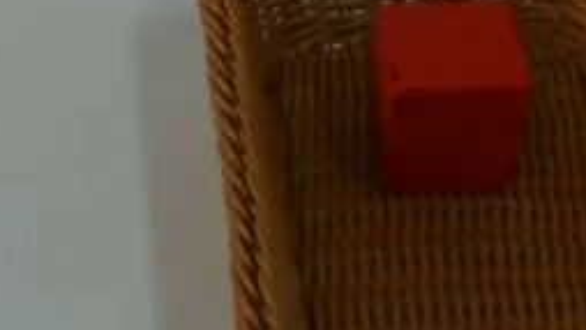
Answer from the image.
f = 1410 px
is a 0.1 m opening between the fingers wide enough for the red cube near (451, 79)?
Answer:
Yes
Picture the camera frozen in place: which way must the red cube near (451, 79) move to reach the horizontal centre of the image?
Answer:
left
